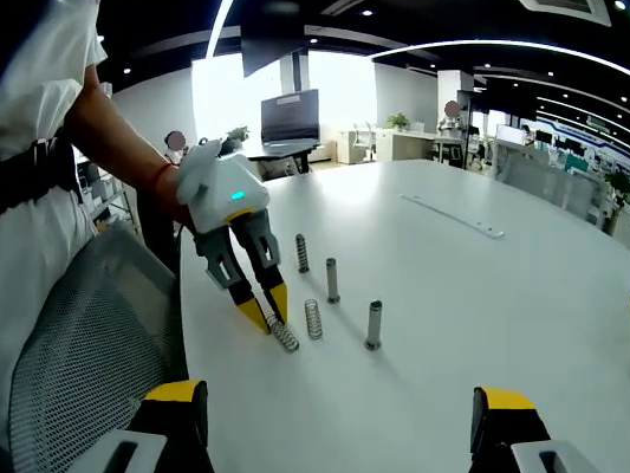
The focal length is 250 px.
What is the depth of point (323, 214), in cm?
55.3
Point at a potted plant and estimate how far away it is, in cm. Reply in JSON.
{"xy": [398, 121], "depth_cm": 392.0}
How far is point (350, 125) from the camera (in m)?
4.410
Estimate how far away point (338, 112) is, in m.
4.183
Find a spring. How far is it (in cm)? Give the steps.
Pixel: (312, 306)
Edges: (310, 299), (316, 339)
Size in the image = sqrt((316 - 310)^2 + (339 - 299)^2) = 40 px
Physical size ≈ 4.7 cm
Depth = focal length * physical size / size in the image = 250 * 4.7 / 40 = 29.4 cm
